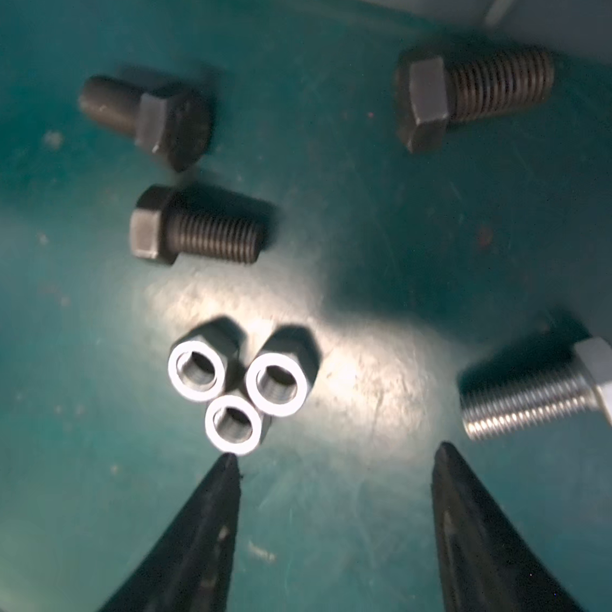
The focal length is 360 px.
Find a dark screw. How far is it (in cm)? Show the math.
Position in the image: (172, 229)
Endpoints: (131, 216), (260, 248)
Apparent size = √((260 - 131)² + (248 - 216)²) = 133 px
Physical size ≈ 4.3 cm
Depth = focal length × physical size / apparent size = 360 × 4.3 / 133 = 11.6 cm
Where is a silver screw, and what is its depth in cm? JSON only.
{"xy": [585, 384], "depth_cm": 11.1}
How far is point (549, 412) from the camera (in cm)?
11.4
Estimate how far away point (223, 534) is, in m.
0.083
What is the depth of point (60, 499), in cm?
18.0
